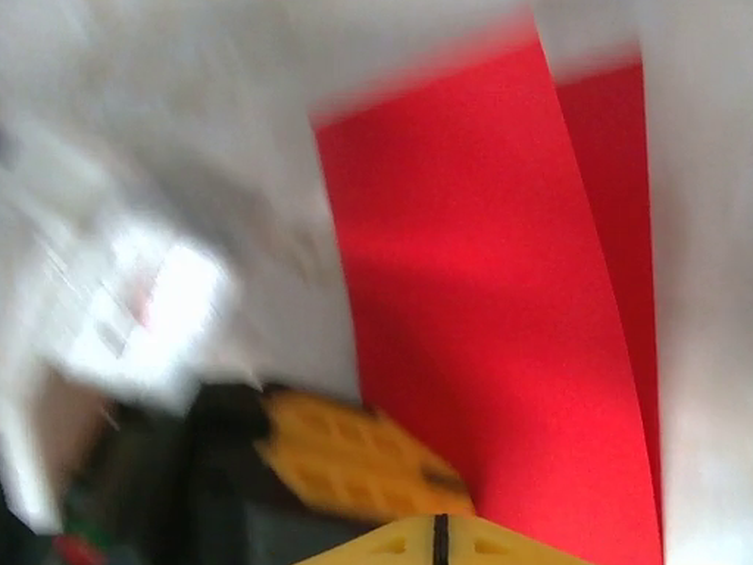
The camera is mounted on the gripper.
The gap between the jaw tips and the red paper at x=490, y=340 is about 8.2 centimeters.
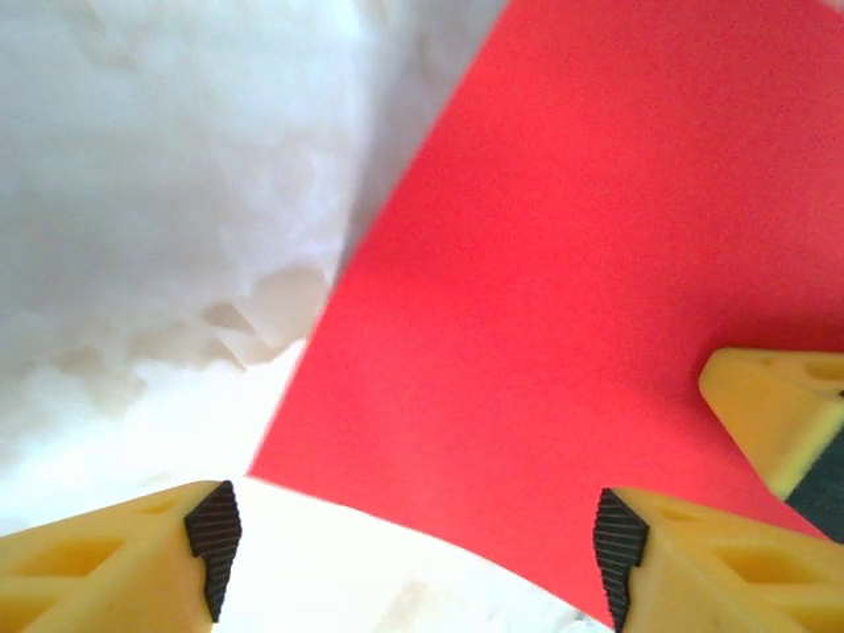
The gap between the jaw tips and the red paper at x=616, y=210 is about 11.3 centimeters.
